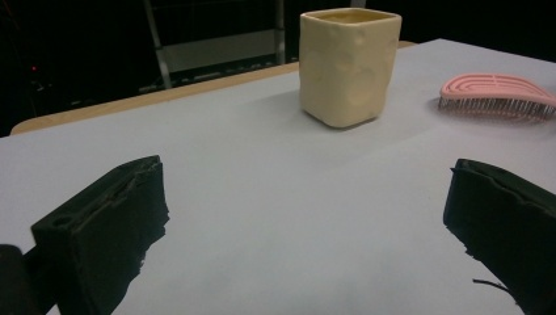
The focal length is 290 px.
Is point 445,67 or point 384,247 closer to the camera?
point 384,247

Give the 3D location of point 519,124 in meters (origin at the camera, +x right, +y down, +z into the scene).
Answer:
(0.279, -0.039, 0.326)

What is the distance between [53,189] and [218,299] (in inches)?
7.53

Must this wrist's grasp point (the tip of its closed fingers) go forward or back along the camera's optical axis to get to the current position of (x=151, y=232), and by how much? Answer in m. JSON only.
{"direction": "back", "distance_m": 0.033}

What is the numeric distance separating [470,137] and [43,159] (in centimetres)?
44.7

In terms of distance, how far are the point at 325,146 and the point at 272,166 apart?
0.064 m

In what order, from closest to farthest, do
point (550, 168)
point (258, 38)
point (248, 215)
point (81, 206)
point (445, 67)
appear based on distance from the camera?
point (81, 206), point (248, 215), point (550, 168), point (445, 67), point (258, 38)

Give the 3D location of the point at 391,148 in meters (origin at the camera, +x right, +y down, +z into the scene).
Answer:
(0.116, -0.009, 0.291)

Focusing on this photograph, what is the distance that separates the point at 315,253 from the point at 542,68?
531 millimetres

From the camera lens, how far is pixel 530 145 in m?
0.291

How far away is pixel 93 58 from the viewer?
1.459m

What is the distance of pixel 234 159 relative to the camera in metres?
0.281

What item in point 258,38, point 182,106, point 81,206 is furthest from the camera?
point 258,38

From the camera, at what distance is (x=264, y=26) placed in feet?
6.038

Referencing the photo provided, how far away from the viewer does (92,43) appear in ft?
4.643

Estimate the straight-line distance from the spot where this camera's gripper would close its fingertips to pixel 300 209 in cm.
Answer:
11.7

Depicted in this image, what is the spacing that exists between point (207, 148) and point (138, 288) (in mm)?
154

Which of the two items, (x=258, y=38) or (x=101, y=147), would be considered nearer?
(x=101, y=147)

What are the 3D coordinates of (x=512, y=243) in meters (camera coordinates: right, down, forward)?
(0.057, 0.021, 0.069)

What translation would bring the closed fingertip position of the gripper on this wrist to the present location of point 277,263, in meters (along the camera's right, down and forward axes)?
(-0.010, 0.061, 0.073)

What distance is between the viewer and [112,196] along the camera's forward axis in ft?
0.218

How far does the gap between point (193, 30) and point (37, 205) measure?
67.38 inches

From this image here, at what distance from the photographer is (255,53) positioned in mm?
1825

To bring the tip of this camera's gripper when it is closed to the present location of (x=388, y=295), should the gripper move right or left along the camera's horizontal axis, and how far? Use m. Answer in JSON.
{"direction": "right", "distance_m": 0.056}

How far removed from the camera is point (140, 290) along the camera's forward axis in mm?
173

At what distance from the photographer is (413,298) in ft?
0.542

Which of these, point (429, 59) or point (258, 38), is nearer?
point (429, 59)
